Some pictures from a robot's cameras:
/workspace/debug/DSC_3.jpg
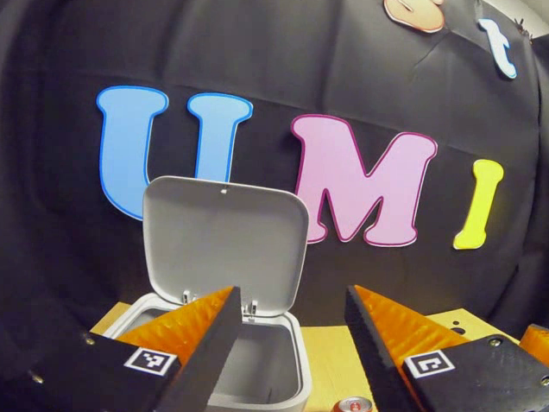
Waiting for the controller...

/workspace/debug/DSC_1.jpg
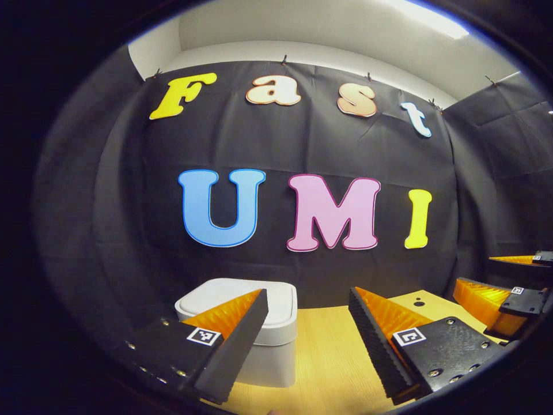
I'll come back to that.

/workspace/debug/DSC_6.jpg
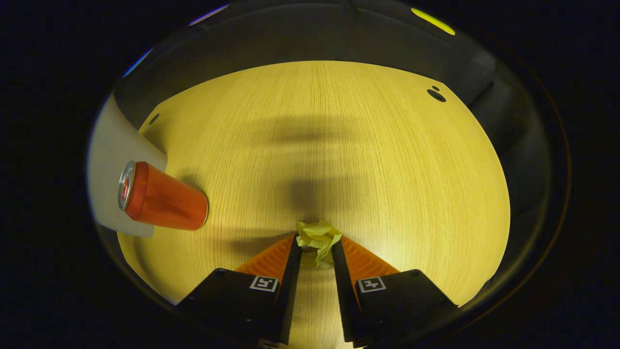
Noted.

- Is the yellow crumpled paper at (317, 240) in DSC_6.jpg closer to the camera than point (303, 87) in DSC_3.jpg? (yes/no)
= yes
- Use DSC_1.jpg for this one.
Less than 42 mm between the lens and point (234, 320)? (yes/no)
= no
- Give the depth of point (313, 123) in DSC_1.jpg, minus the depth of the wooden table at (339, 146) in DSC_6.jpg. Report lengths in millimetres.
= 483
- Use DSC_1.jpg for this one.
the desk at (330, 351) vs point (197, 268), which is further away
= point (197, 268)
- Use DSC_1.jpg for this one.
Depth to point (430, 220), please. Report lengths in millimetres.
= 619
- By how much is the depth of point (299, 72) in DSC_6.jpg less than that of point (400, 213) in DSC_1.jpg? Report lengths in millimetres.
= 362
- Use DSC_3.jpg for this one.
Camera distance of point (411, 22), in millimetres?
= 495
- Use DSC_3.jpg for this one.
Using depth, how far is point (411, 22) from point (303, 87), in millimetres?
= 388
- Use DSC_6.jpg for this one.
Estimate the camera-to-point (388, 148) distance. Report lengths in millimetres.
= 171
